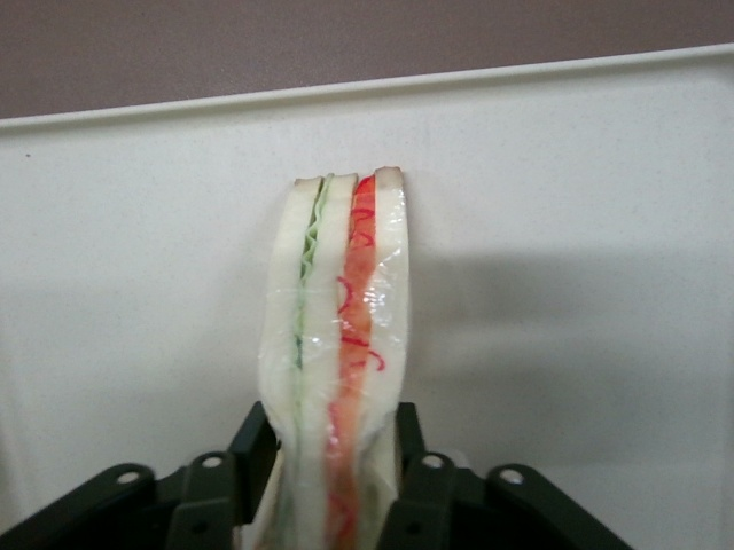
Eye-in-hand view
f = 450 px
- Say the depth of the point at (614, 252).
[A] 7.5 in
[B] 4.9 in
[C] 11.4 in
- A
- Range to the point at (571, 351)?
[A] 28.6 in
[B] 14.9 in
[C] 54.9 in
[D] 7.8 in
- D
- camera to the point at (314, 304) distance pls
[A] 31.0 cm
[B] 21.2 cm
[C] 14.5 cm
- C
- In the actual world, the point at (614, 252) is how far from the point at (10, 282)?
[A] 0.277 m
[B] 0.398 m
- A
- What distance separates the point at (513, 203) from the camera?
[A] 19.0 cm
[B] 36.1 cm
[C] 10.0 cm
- A
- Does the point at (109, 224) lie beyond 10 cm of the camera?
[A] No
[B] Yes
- B
